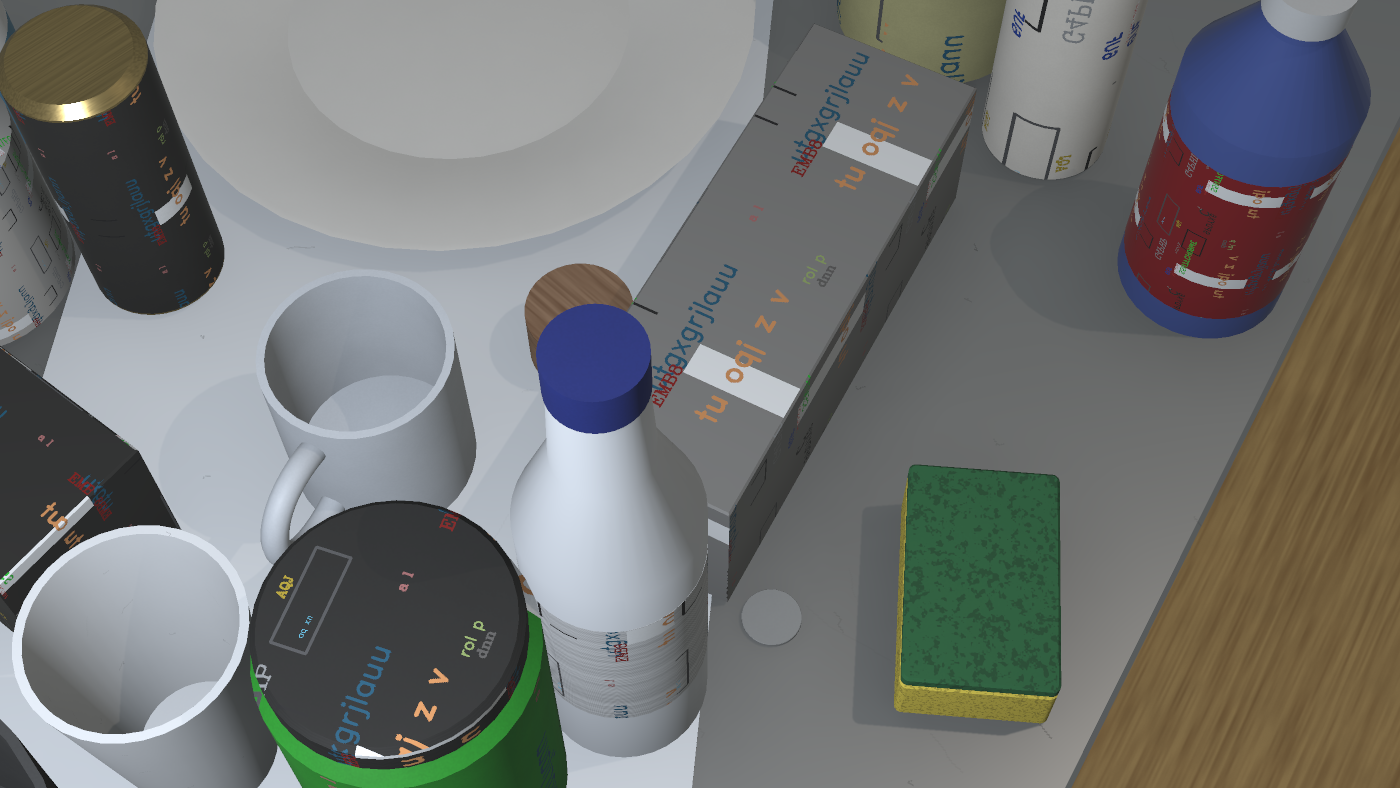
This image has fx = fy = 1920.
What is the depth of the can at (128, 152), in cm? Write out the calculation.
Physical size: about 5.2 cm
Endpoints: (50, 191), (179, 127)
Size in pixels = sqrt((179 - 50)^2 + (191 - 127)^2) = 144 px
Depth = focal length * physical size / size in pixels = 1920 * 5.2 / 144 = 69.3 cm
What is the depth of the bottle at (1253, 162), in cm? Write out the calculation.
Physical size: about 6.5 cm
Endpoints: (1158, 130), (1331, 188)
Size in pixels = sqrt((1331 - 1158)^2 + (188 - 130)^2) = 182 px
Depth = focal length * physical size / size in pixels = 1920 * 6.5 / 182 = 68.6 cm
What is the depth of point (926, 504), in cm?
70.0
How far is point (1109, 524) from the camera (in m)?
0.73
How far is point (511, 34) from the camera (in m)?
0.85
